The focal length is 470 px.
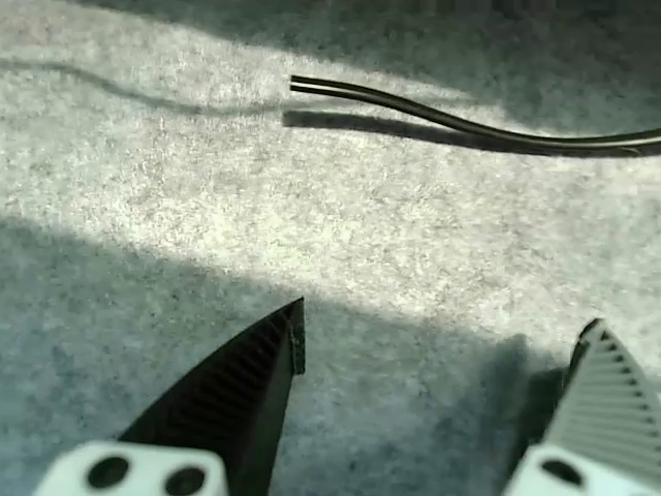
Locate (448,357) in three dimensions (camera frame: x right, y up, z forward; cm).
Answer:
(3.4, -3.1, 13.5)

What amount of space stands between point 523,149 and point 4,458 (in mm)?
171

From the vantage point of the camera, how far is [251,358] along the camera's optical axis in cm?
10.7

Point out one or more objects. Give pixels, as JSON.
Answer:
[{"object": "black twin cord", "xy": [465, 125]}]

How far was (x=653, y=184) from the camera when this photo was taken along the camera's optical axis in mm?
141

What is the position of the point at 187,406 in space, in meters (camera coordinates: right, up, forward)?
(-0.028, -0.030, 0.090)

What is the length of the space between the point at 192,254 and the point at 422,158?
0.237ft

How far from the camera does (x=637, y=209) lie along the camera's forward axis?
14.0cm

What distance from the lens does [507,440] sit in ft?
0.440

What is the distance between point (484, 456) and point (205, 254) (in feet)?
0.322

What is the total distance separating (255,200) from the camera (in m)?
0.134

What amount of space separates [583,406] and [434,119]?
0.082 metres

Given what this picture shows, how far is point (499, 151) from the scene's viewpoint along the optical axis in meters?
0.139

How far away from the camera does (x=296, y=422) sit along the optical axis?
0.431 ft

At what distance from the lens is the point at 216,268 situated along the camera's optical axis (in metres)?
0.133
